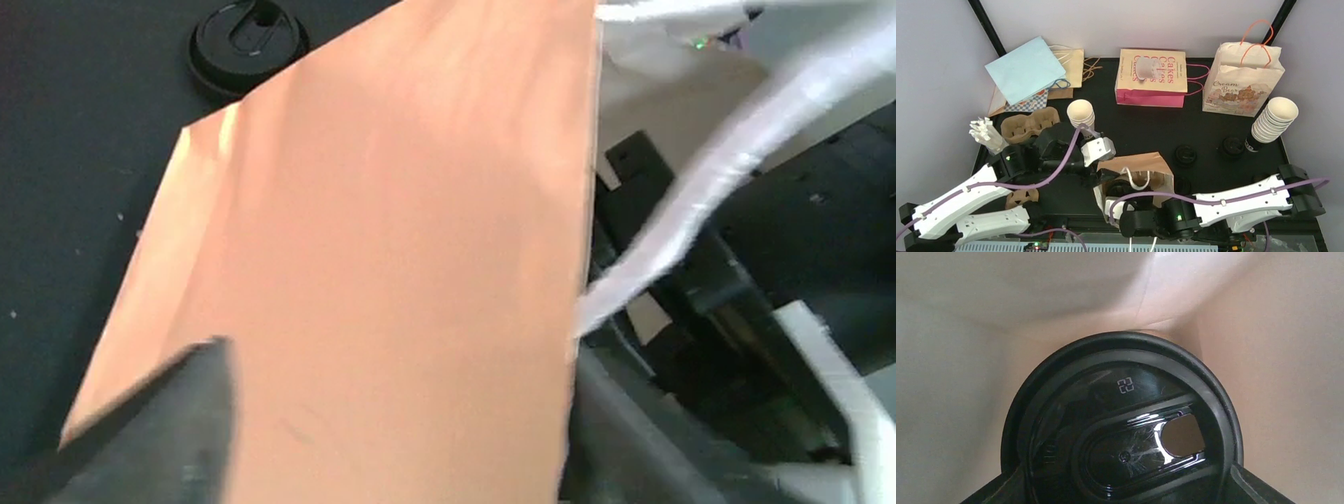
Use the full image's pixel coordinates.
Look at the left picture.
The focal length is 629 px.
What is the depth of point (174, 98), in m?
0.436
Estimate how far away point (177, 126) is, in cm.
42.6
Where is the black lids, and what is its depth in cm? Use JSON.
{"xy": [246, 42], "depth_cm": 43.3}
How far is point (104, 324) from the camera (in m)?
0.356
